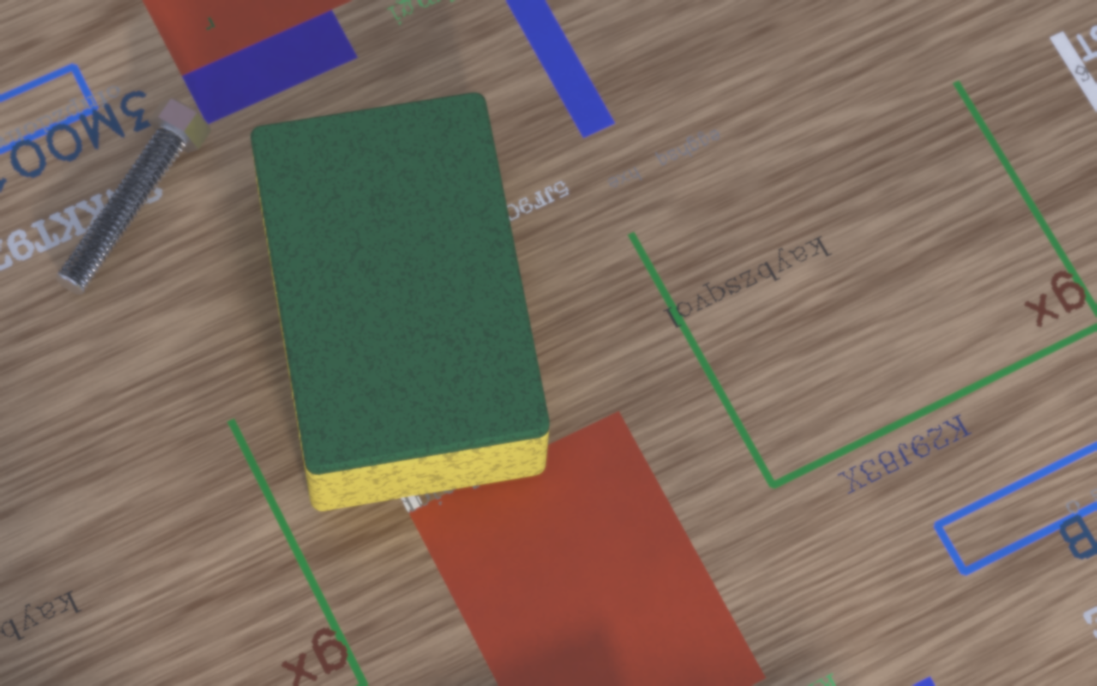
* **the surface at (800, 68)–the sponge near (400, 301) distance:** 0.158 m
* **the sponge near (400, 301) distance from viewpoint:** 0.842 m
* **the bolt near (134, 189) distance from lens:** 0.882 m
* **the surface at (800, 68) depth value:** 0.917 m
